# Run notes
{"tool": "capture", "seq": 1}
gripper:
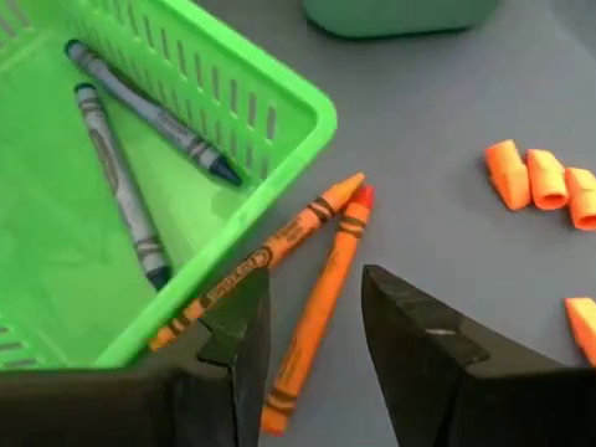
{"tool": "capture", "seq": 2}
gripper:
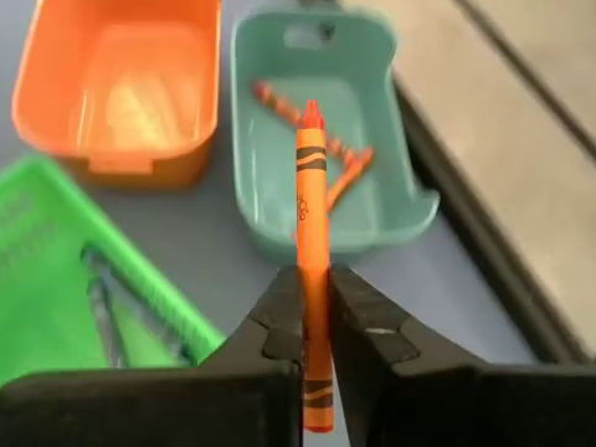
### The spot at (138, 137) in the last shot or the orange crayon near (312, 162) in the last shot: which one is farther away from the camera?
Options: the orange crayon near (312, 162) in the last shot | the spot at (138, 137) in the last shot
the spot at (138, 137) in the last shot

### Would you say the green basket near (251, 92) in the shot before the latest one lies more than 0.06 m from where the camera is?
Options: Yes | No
Yes

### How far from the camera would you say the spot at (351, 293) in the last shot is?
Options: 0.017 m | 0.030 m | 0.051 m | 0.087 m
0.087 m

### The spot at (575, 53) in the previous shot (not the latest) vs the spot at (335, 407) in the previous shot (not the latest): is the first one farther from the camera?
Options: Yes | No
Yes

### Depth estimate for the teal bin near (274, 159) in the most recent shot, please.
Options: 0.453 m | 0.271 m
0.271 m

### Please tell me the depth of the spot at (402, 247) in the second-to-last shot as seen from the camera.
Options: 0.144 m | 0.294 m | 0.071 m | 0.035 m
0.144 m

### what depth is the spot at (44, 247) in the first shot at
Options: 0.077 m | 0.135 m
0.135 m

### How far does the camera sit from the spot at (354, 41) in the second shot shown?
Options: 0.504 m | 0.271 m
0.271 m

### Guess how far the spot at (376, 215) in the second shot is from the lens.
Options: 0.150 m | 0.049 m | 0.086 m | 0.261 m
0.261 m

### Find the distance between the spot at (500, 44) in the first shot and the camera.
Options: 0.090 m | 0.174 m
0.174 m

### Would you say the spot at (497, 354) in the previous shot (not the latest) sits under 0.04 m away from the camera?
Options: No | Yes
No

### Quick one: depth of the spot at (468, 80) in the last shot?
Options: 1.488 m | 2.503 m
1.488 m

